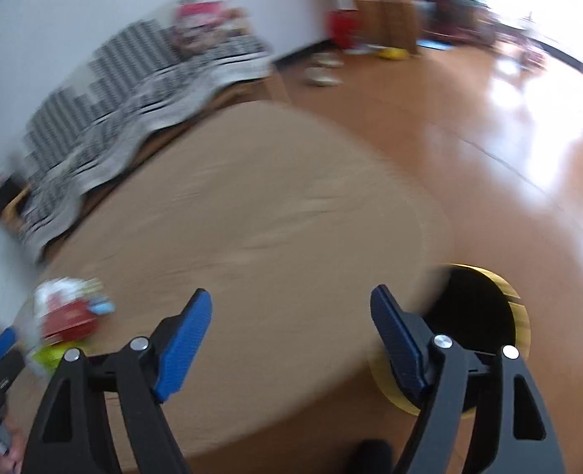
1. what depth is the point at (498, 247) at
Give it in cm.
From the lens, the point at (498, 247) is about 58.2 cm away.
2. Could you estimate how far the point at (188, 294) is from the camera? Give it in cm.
The estimated depth of the point at (188, 294) from the camera is 25.9 cm.
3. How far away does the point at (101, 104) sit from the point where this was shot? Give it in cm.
Measured from the camera, the point at (101, 104) is 107.7 cm away.
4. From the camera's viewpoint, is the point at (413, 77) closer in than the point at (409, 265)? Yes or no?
No.
